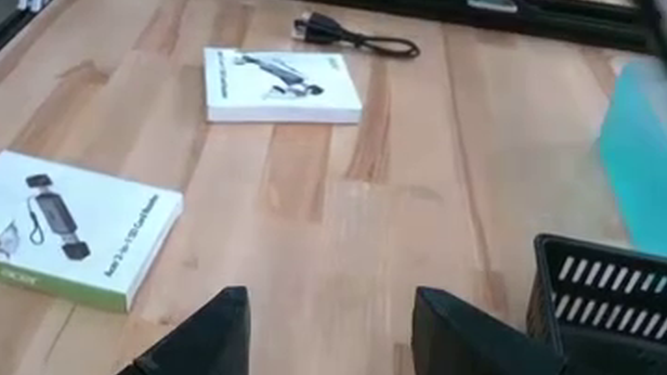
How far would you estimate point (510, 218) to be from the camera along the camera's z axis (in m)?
0.41

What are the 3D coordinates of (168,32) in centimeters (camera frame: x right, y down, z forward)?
(-14.8, -13.8, 54.1)

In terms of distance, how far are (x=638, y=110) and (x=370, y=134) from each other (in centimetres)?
18.1

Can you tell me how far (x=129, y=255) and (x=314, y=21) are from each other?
1.074 feet

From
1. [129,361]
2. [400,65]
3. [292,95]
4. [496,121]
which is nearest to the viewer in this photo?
[129,361]

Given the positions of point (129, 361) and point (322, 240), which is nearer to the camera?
point (129, 361)

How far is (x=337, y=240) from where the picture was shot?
36.9 centimetres

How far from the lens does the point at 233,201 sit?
381 mm

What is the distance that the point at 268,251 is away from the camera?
353 mm

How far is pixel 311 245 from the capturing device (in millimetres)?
362

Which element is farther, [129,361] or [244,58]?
[244,58]

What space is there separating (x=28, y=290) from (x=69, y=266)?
2.6 centimetres

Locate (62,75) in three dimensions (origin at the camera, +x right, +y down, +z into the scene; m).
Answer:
(-0.210, -0.087, 0.462)

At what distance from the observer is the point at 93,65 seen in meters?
0.48

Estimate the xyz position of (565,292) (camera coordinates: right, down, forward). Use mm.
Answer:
(120, 55, 326)

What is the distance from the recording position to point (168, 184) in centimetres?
38.4

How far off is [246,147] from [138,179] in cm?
8.0

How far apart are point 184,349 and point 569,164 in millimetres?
439

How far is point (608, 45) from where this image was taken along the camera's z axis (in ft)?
2.12

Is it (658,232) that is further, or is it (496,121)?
(496,121)

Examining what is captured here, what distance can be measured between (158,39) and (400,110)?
217 mm

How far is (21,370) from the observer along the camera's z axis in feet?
0.88

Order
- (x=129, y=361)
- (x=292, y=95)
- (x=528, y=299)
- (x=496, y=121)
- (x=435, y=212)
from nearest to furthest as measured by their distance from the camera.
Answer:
(x=129, y=361) → (x=528, y=299) → (x=435, y=212) → (x=292, y=95) → (x=496, y=121)
